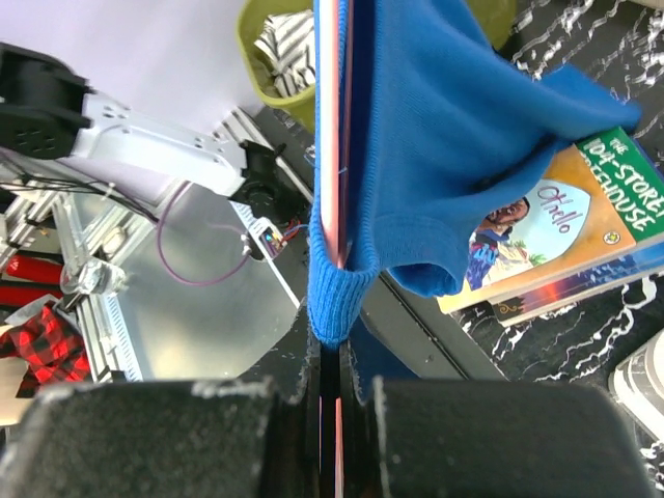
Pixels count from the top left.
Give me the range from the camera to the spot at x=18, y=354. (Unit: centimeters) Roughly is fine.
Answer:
About 117 cm
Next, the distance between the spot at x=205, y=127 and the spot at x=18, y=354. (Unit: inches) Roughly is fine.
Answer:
About 36 in
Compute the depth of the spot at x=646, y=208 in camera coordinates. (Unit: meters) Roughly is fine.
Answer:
About 0.39 m
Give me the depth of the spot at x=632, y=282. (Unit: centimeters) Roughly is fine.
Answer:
About 43 cm
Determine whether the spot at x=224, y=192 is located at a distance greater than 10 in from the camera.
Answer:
Yes
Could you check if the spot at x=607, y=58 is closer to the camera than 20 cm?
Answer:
No
